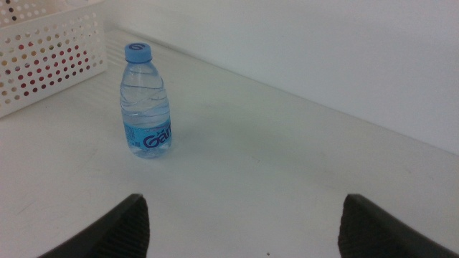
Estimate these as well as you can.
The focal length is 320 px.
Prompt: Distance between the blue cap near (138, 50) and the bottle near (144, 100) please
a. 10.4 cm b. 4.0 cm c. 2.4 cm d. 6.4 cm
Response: d

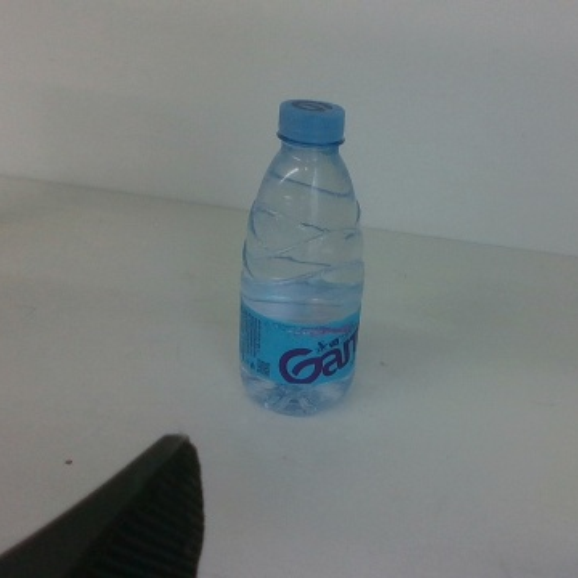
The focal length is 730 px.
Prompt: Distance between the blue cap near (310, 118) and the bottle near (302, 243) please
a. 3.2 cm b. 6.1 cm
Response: b

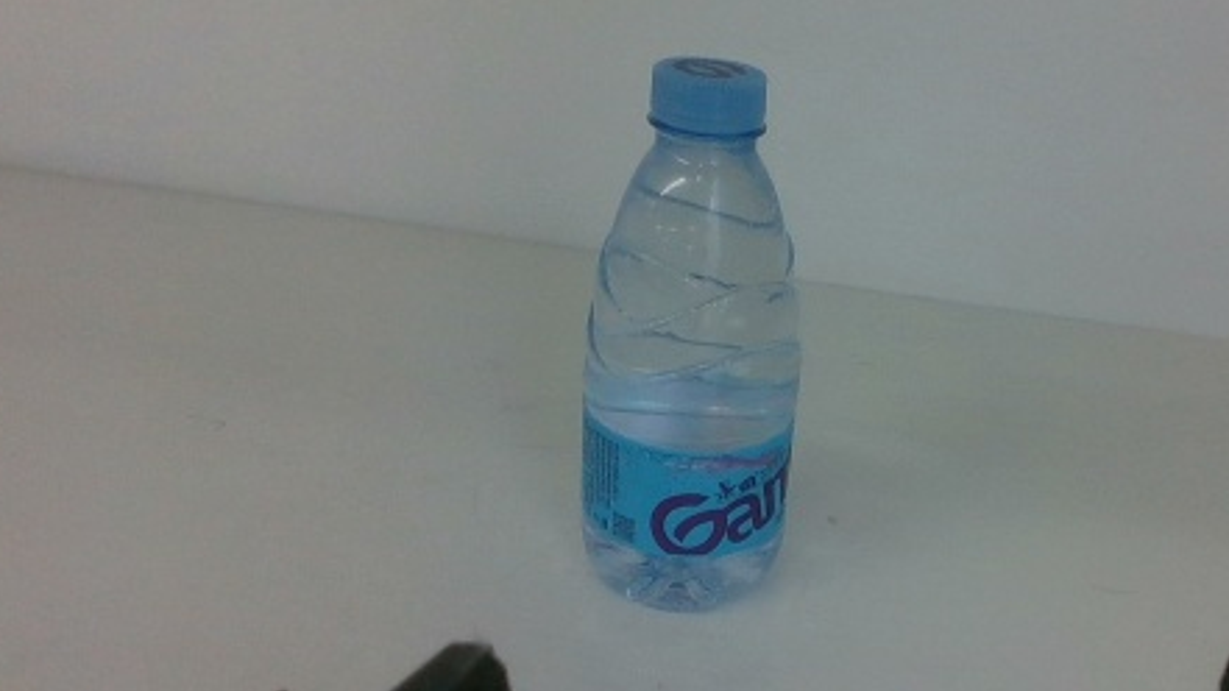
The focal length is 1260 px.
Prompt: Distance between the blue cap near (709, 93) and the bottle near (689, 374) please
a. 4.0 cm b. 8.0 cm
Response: b

